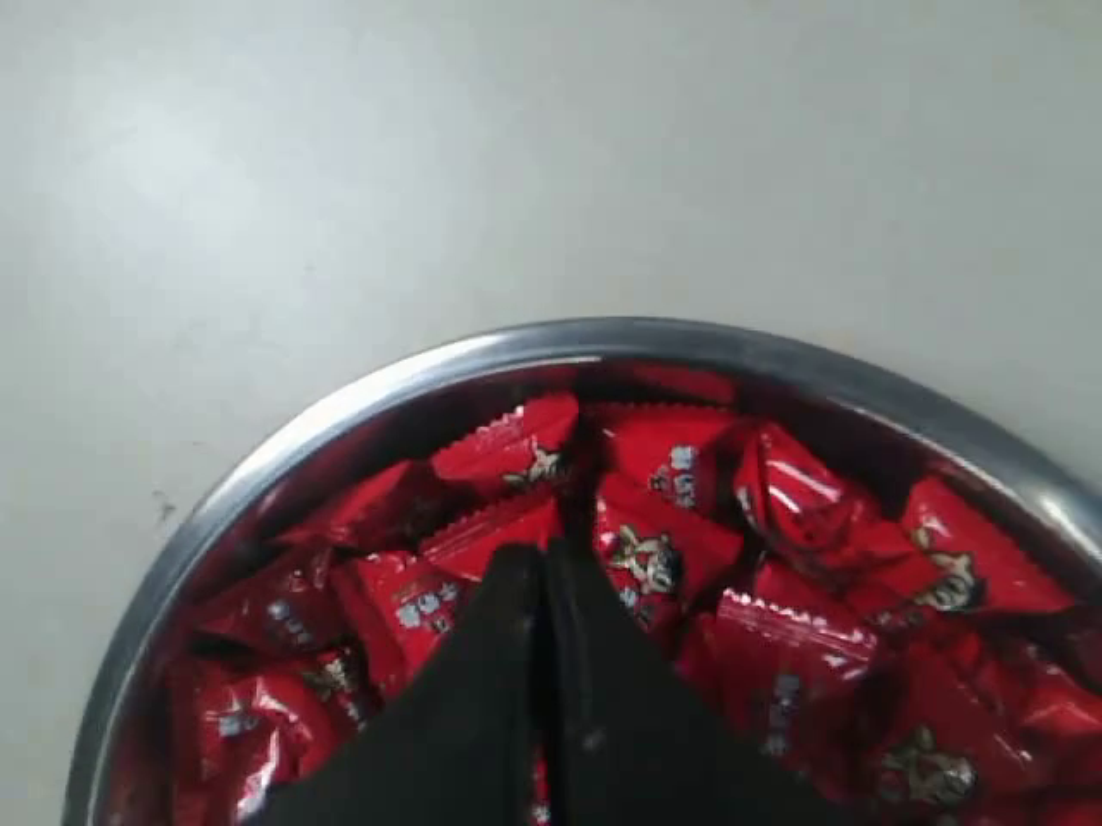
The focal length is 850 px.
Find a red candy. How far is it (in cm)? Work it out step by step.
Pixel: (513, 451)
Edges: (440, 478), (574, 428)
Size in pixels = √((574 - 440)² + (478 - 428)²) = 143 px
Actual size ≈ 2.8 cm
Depth = focal length · actual size / size in pixels = 850 · 2.8 / 143 = 16.6 cm
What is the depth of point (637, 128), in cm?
19.2
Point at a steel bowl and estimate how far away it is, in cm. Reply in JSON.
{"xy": [879, 425], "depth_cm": 14.2}
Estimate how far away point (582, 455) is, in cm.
17.1
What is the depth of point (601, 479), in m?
0.171
